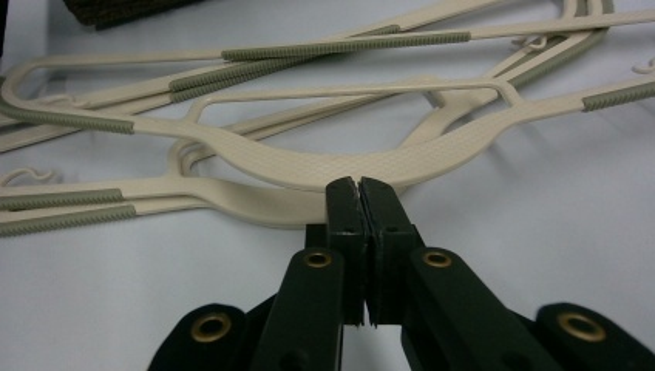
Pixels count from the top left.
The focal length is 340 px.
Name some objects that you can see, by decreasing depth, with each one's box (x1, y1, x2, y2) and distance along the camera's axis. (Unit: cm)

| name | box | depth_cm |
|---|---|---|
| beige plastic clothes hanger | [221, 9, 655, 62] | 20.9 |
| beige plastic clothes hanger | [0, 0, 505, 153] | 20.8 |
| beige plastic clothes hanger | [23, 31, 604, 215] | 18.3 |
| beige plastic clothes hanger | [0, 141, 324, 237] | 16.2 |
| beige plastic clothes hanger | [3, 73, 650, 192] | 12.9 |

